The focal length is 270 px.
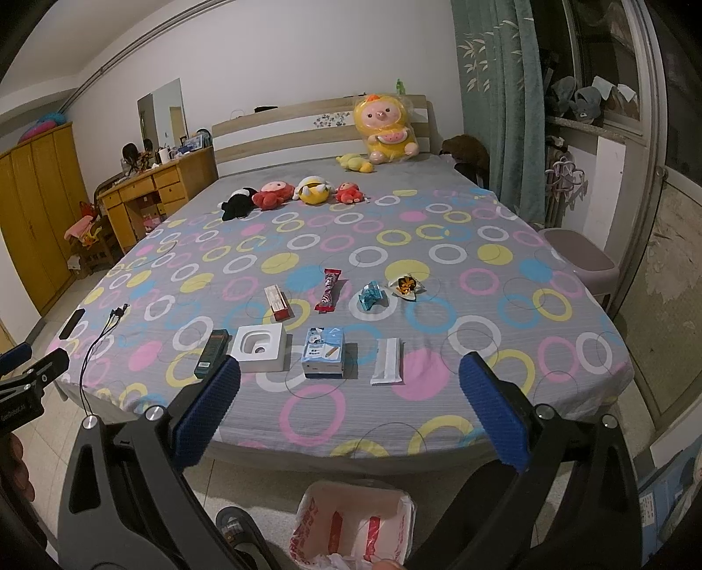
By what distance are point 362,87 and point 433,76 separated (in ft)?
1.867

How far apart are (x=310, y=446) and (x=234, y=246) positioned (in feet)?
2.452

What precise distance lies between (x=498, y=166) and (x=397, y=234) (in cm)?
91.1

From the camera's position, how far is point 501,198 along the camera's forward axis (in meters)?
1.258

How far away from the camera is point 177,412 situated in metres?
0.065

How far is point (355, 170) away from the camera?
1562mm

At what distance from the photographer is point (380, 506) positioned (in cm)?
49.1

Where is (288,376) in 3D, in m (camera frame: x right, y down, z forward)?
(-0.104, 0.160, 0.427)

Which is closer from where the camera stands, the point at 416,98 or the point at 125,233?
the point at 416,98

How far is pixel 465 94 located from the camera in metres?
1.532

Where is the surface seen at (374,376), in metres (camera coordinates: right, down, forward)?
(0.038, 0.151, 0.409)

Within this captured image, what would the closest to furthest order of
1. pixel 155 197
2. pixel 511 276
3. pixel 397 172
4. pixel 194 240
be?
1. pixel 511 276
2. pixel 194 240
3. pixel 397 172
4. pixel 155 197

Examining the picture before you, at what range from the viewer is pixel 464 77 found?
1.446 metres

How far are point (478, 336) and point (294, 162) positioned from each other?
197.4 cm

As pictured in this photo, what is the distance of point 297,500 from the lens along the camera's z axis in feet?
1.866

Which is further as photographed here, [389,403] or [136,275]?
[136,275]

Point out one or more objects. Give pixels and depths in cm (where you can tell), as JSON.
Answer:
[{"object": "dark green box", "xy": [212, 353], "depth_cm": 45.6}, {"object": "red-white box", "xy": [277, 302], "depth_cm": 56.7}, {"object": "blue wrapper", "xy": [371, 295], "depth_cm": 55.3}, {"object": "blue-white carton", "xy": [324, 352], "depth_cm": 41.3}, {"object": "white square tray", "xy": [260, 347]}, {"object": "orange wrapper", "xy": [407, 285], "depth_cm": 57.6}]

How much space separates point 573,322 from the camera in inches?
16.72
